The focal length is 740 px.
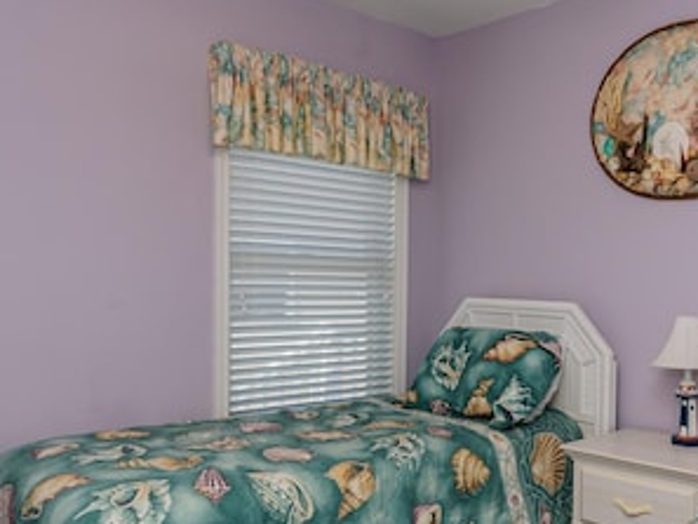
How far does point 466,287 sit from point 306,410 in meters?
1.10

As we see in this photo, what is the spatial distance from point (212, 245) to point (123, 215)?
14.9 inches

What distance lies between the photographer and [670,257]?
290cm

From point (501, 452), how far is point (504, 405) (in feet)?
0.88

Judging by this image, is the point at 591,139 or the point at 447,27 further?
the point at 447,27

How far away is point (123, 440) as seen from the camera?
2.67 meters

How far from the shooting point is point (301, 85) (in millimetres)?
3450

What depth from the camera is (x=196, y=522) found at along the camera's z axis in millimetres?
2022

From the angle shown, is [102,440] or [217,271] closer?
[102,440]

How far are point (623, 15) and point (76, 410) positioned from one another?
107 inches

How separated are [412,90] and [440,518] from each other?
2292 millimetres

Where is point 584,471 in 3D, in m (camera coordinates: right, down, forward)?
(0.88, 0.78, 2.62)

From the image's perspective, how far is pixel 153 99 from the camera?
3.14 m

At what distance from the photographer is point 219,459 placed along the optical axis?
7.56 ft

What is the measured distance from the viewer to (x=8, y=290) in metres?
2.82

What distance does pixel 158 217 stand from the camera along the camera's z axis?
315cm

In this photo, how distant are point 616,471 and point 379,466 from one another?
34.4 inches

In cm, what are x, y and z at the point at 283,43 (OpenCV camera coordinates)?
(-27, -97, 347)

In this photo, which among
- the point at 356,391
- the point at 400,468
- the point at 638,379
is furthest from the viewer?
the point at 356,391

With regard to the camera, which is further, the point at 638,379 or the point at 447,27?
the point at 447,27

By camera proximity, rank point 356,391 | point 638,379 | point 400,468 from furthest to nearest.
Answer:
point 356,391 > point 638,379 > point 400,468

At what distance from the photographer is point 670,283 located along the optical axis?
289cm

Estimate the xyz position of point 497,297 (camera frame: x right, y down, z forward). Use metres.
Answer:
(0.75, 0.18, 3.64)
